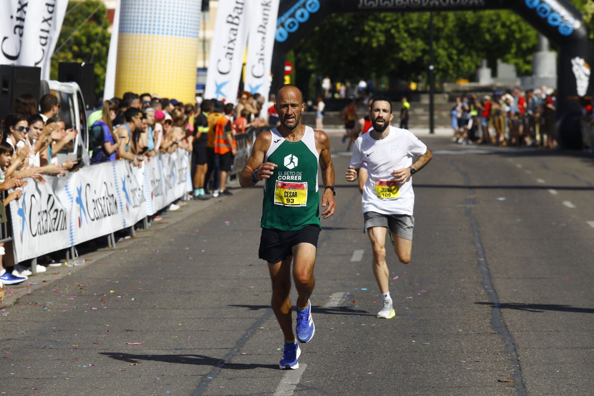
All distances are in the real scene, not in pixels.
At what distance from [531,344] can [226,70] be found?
53.2 feet

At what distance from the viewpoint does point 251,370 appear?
247 inches

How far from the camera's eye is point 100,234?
12.1m

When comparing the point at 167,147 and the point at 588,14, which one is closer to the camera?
the point at 167,147

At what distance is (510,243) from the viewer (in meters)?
12.6

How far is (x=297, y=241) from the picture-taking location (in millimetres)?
6129

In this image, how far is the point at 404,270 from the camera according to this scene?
10523 millimetres

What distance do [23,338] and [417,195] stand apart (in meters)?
13.0

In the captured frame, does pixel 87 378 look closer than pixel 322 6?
Yes

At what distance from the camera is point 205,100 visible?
18688 millimetres

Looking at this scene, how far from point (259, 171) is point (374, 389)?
1538mm

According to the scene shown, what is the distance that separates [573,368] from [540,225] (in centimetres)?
841

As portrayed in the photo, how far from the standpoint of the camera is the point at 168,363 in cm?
650

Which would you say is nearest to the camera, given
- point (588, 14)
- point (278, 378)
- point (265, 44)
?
point (278, 378)

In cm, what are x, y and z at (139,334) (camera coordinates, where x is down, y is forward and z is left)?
(108, 746, 125)

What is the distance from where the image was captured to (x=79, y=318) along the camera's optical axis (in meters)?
8.11

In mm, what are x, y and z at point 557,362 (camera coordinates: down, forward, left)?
(1125, 6441, -1788)

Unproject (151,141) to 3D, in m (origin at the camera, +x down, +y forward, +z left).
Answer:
(-0.91, 15.20, 2.35)

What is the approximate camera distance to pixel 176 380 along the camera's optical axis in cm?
602

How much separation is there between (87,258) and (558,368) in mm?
6973

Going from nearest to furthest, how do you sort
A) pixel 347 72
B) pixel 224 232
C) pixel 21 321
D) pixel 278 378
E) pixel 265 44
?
1. pixel 278 378
2. pixel 21 321
3. pixel 224 232
4. pixel 265 44
5. pixel 347 72

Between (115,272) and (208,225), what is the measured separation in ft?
14.0

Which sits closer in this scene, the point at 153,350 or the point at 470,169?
the point at 153,350
